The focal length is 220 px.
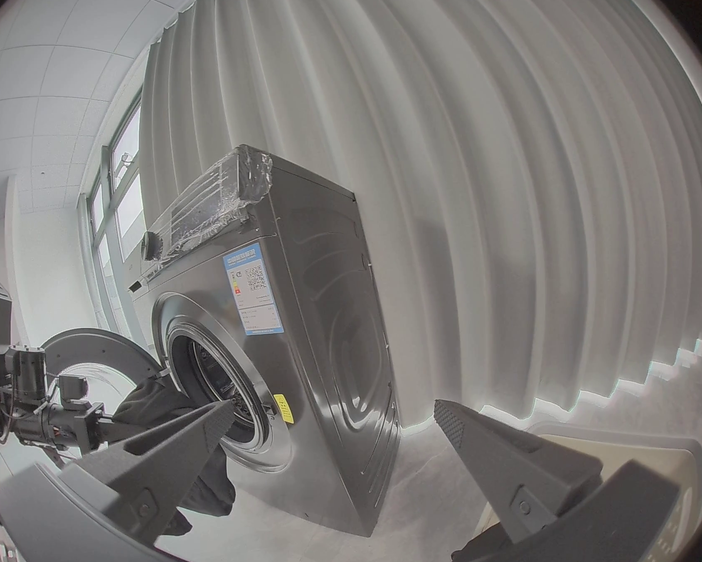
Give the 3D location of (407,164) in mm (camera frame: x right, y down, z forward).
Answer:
(161, -328, 566)

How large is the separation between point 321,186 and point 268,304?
0.875 ft

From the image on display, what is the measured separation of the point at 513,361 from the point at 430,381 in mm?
287

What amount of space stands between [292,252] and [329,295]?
104 mm

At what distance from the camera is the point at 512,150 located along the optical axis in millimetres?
430

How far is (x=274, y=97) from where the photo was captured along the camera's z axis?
60.9cm

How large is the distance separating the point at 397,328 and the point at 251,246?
1.696 feet

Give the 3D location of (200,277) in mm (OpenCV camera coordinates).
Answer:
(-223, -8, 277)

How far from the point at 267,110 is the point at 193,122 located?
17.40 inches

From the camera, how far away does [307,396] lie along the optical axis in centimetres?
25.5

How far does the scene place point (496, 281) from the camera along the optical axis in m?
0.575

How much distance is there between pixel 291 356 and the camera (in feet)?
0.810

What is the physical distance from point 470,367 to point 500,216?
450mm

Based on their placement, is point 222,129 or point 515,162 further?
point 222,129

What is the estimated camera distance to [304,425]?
0.883 ft

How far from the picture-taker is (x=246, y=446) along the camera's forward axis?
37.0cm

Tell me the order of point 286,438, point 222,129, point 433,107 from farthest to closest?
point 222,129, point 433,107, point 286,438

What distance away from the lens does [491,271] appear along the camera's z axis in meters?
0.582

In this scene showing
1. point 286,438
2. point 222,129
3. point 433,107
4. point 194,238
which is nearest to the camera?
point 194,238

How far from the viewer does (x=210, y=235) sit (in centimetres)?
24.7

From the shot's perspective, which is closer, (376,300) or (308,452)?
(308,452)

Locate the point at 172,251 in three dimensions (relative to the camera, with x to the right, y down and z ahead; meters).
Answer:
(-0.286, -0.053, 0.280)

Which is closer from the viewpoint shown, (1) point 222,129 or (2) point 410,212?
(2) point 410,212
